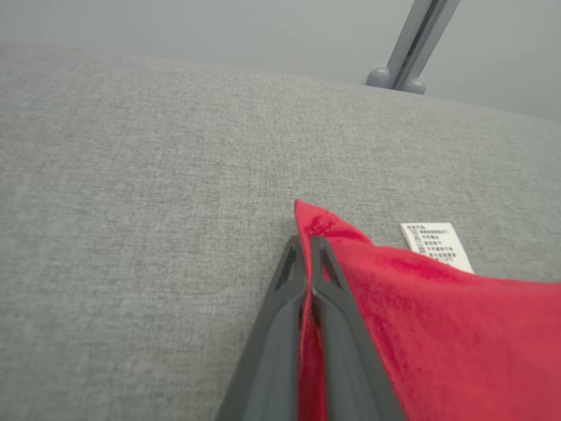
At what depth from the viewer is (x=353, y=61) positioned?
50.8 cm

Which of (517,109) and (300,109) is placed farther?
(517,109)

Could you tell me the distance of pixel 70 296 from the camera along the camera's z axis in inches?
3.79

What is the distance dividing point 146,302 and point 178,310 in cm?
1.1

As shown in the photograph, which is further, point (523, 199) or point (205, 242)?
point (523, 199)

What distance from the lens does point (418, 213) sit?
0.460 feet

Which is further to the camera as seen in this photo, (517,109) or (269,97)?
(517,109)

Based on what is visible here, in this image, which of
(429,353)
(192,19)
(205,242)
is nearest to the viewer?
(429,353)

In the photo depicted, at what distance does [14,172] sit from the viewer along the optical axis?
125mm

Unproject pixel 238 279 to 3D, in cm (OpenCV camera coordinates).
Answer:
(-1.5, 2.5, 10.6)

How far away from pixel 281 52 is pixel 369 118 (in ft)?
1.234

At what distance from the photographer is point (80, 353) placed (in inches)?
3.41

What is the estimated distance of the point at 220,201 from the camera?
0.128 meters

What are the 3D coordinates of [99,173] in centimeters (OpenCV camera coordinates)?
(-7.6, -1.5, 12.9)

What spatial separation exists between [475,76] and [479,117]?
1.216 ft

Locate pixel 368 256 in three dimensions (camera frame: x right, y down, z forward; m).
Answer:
(0.035, 0.018, 0.109)

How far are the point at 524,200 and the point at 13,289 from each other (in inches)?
9.85

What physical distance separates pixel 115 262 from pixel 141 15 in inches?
19.82

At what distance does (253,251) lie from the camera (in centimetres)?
11.4

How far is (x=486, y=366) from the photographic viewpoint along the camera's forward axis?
0.276 feet

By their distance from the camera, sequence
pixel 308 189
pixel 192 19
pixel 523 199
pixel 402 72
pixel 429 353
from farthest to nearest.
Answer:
1. pixel 402 72
2. pixel 192 19
3. pixel 523 199
4. pixel 308 189
5. pixel 429 353

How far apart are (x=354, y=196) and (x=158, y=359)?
0.105 meters

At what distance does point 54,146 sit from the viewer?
13.7 cm
